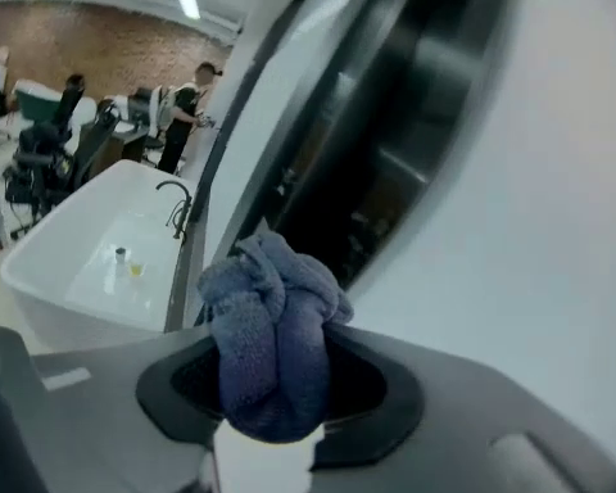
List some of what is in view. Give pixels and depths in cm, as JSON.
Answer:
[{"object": "bunched blue-grey cloth", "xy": [271, 337], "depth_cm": 7.9}]

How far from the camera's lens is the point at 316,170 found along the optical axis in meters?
0.17

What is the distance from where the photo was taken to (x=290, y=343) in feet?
0.26

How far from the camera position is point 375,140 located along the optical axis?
154 millimetres

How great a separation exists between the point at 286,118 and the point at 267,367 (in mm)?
237

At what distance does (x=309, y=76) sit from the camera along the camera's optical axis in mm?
176

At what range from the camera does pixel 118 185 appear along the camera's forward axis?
106.0 centimetres

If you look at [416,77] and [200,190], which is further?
[200,190]

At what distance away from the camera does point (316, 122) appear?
0.574 ft

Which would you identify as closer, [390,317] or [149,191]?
[390,317]

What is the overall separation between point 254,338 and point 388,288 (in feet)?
0.35

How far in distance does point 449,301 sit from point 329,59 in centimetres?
24.1

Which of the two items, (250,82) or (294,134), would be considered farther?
(250,82)

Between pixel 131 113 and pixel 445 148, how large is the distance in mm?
3446

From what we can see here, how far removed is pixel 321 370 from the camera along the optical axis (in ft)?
0.26

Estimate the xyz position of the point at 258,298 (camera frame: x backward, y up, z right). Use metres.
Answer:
(-0.084, -0.024, -0.022)

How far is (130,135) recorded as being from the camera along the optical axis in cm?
117.6

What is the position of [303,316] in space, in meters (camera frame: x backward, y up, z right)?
(-0.087, -0.032, -0.002)
